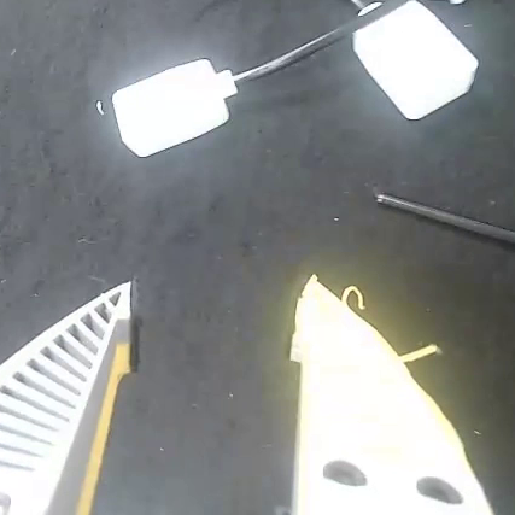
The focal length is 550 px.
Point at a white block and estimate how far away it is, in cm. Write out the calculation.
Position in the image: (411, 53)
Edge pixels: (384, 17), (450, 100)
Apparent size = sqrt((450 - 384)^2 + (100 - 17)^2) = 106 px
Actual size: about 4.5 cm
Distance = focal length * actual size / apparent size = 550 * 4.5 / 106 = 23.3 cm
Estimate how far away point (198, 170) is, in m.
0.261
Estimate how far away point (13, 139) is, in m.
0.297
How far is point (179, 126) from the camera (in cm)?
25.8
